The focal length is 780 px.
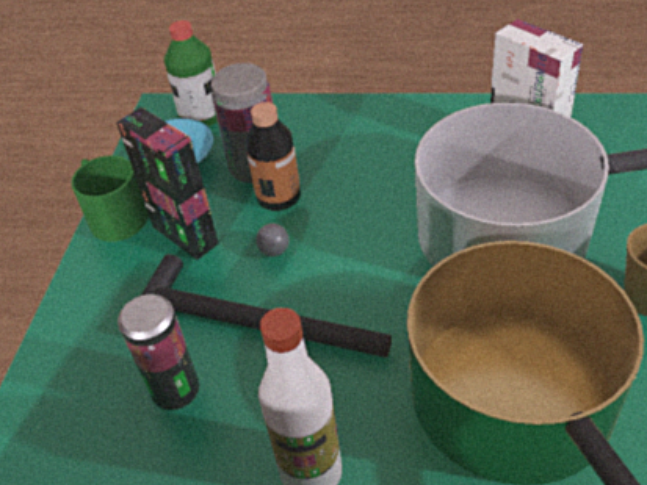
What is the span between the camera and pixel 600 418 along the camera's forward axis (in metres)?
0.659

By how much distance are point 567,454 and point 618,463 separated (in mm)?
87

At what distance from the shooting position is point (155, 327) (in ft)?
2.334

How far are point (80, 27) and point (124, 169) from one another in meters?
1.768

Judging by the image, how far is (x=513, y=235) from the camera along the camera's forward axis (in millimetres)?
798

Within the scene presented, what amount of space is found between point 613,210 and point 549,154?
0.332 ft

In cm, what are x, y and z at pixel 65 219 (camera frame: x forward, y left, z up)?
(190.5, 64.7, 5.7)

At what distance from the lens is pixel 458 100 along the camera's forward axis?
1.116m

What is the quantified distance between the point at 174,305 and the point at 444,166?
366 mm

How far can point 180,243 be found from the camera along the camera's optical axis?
0.952 meters

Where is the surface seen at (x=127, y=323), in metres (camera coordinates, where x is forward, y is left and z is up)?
(0.718, 0.183, -0.076)

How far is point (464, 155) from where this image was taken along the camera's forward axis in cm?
96.6

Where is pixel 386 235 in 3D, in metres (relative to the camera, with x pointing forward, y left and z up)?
(0.950, -0.076, 0.009)

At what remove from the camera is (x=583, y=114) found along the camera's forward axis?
1070 mm

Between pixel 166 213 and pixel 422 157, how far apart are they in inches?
12.17

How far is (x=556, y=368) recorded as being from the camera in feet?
2.626

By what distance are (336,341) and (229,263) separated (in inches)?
7.39

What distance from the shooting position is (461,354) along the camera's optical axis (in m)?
0.820
